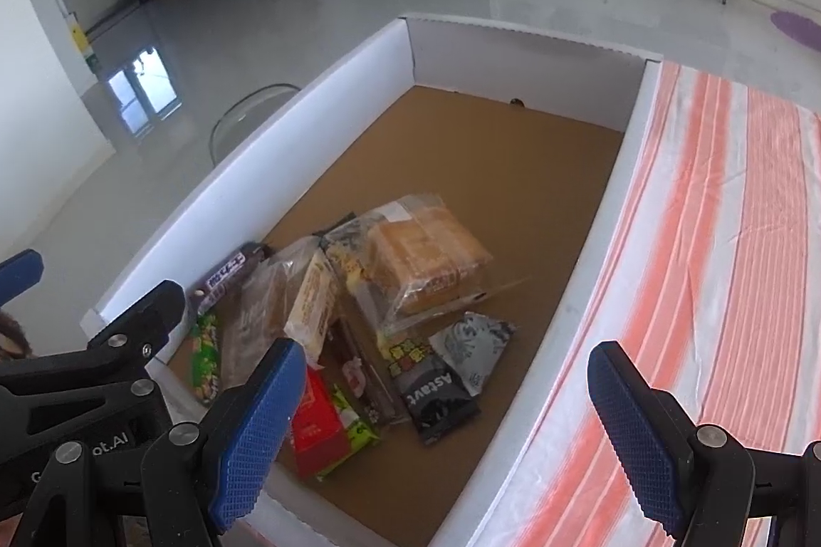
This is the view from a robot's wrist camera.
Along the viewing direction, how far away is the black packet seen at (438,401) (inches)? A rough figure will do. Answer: ~11 inches
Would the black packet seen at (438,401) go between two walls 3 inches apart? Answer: yes
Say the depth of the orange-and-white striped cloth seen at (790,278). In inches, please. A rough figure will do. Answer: ~12 inches
